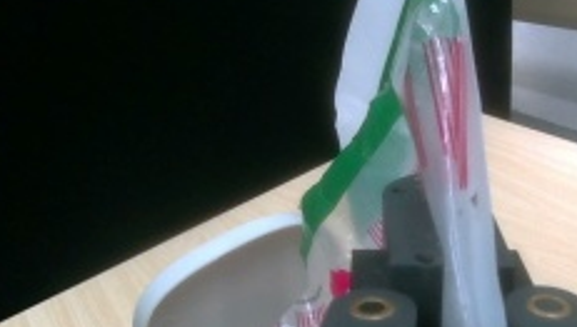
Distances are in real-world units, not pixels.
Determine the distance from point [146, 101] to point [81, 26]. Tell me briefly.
Estimated: 11.1 cm.
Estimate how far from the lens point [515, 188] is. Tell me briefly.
About 46.4 cm from the camera.
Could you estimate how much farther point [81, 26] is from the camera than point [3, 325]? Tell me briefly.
Something like 18.8 cm.
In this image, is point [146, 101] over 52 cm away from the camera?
yes
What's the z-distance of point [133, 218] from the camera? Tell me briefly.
Roughly 75.7 cm from the viewpoint.
